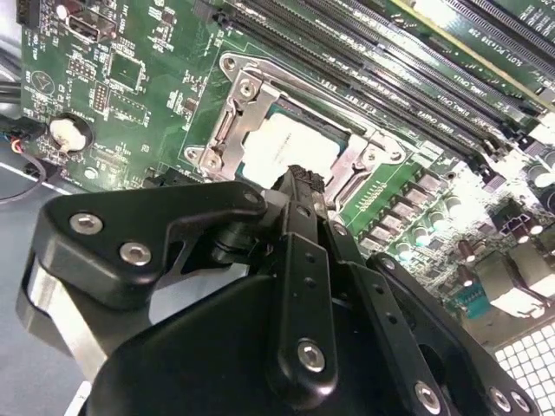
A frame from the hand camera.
Give the depth of the surface at (325, 334) relative to the camera. I need it in cm. Format: JSON -> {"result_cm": 6.9}
Looking at this photo, what's the depth of the surface at (150, 204), in cm? Format: JSON -> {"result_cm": 8.4}
The surface at (325, 334) is how far from the surface at (436, 295), in cm? Format: JSON -> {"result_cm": 19.8}
Which sits closer to the camera, the surface at (146, 305) or the surface at (186, 179), in this frame? Format: JSON -> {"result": "surface at (146, 305)"}
depth from camera for the surface at (491, 189)
I need it in cm. Format: JSON -> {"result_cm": 16.3}
The surface at (62, 178) and the surface at (186, 179): distance, in cm? Format: JSON -> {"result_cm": 8.5}
The surface at (491, 189) from the surface at (146, 305), distance, in cm? Format: JSON -> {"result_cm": 16.2}
From the camera, how far is the surface at (436, 295), in cm? Format: JSON -> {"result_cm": 23.5}
